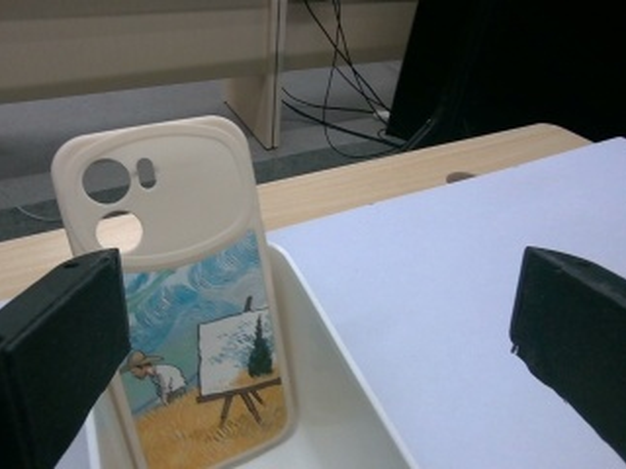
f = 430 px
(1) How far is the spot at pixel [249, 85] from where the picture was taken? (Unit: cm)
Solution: 175.9 cm
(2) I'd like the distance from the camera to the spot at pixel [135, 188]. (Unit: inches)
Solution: 6.7 in
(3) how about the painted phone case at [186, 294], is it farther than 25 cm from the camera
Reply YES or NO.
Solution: NO
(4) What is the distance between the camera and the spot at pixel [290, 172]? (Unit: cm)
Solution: 165.3 cm
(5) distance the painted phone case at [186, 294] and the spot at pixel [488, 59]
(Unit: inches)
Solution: 54.3 in
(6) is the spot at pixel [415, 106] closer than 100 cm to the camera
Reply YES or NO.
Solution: NO
